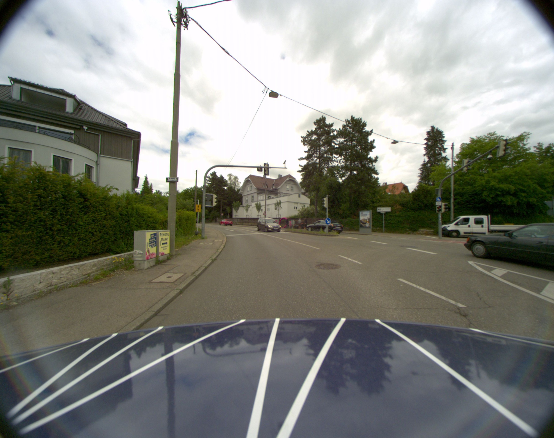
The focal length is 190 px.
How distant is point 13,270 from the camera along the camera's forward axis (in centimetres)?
372

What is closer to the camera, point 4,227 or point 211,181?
point 4,227

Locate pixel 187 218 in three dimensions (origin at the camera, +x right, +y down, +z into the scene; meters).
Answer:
(-7.15, -0.21, 15.42)

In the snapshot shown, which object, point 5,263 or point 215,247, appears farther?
point 215,247

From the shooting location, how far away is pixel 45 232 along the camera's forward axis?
14.0 feet

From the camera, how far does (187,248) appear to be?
33.1ft

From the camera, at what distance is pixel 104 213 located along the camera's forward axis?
19.4ft

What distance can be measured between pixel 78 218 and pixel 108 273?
65.2 inches

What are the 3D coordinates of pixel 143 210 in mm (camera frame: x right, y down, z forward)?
(-5654, -426, 8185)

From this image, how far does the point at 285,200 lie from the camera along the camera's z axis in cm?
4288

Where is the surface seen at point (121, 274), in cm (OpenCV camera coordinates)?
(-435, 147, 540)

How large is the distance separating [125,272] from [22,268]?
1.88 meters

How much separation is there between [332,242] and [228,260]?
746cm

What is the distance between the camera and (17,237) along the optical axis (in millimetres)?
3823

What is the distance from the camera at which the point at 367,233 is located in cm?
2095

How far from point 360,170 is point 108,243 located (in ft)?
86.0

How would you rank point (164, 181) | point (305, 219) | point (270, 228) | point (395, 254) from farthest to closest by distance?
point (305, 219) → point (270, 228) → point (395, 254) → point (164, 181)

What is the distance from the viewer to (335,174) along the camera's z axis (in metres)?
26.2

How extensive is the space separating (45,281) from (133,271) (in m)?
1.69

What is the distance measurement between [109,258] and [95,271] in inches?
41.8

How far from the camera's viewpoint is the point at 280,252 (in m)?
9.61

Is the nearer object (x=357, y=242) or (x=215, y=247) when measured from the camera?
(x=215, y=247)

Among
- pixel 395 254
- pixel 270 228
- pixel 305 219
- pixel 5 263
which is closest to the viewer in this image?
pixel 5 263
